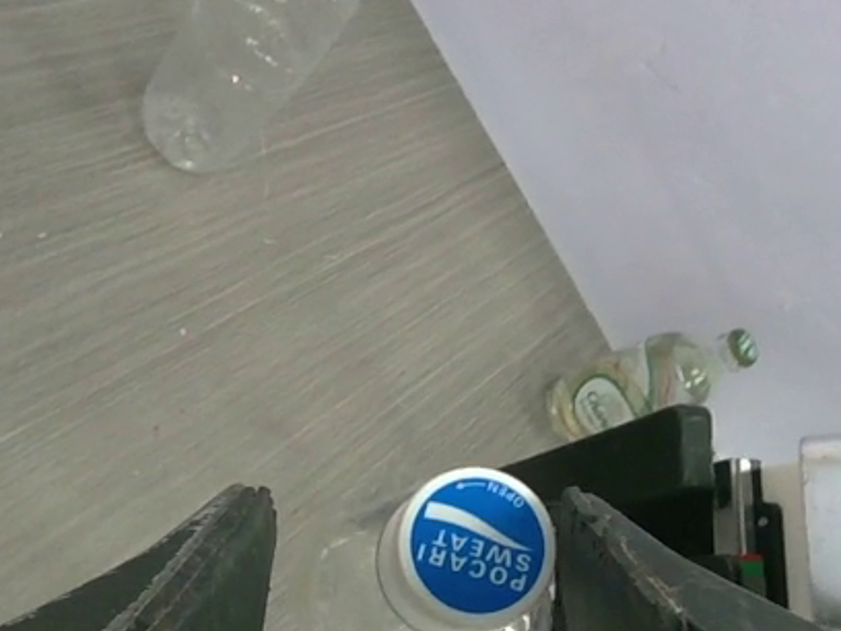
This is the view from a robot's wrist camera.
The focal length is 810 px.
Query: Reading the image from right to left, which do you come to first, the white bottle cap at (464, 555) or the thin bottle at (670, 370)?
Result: the thin bottle
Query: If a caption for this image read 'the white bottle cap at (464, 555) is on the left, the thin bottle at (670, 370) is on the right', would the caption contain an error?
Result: no
